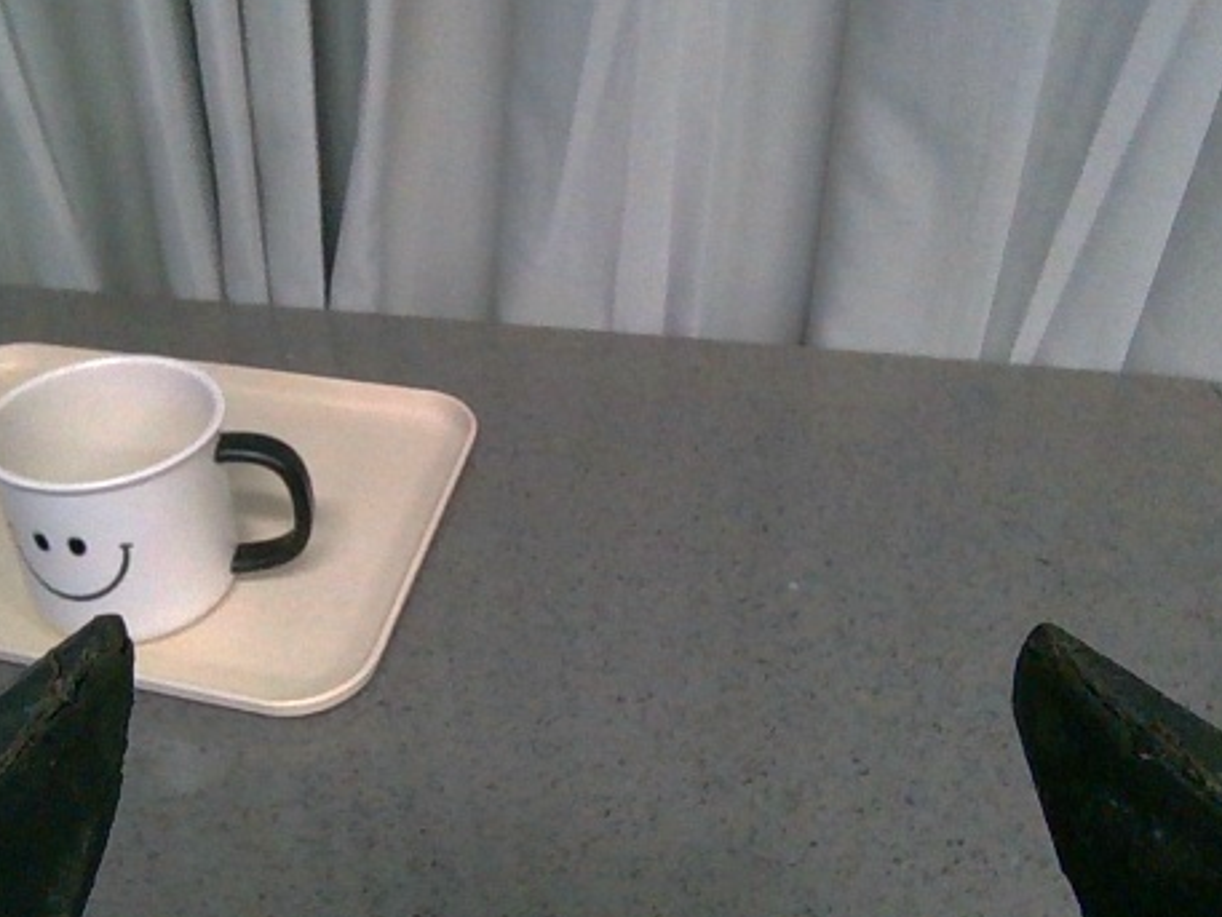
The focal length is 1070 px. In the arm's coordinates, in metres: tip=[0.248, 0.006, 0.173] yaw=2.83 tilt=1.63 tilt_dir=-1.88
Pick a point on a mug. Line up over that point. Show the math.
Mug: at (118, 490)
Going straight down, the gripper lands: below the picture
Offset right in the picture ≈ -0.144 m
Offset up in the picture ≈ 0.250 m
Picture right, in the arm's axes = (cos(yaw), sin(yaw)) = (cos(2.83), sin(2.83)) = (-0.952, 0.307)
Picture up, in the arm's axes = (-sin(yaw), cos(yaw)) = (-0.307, -0.952)
Move = offset right × picture right + offset up × picture up = -0.144 × (-0.952, 0.307) + 0.250 × (-0.307, -0.952) = (0.060, -0.282) m
Goal = tip + move = (0.248, 0.006) + (0.060, -0.282) = (0.308, -0.276) m
Distance to move = √(0.060² + (-0.282)²) = 0.288 m
Lined up before moving (within 0.02 m)? 0.288 ≥ 0.02, so no
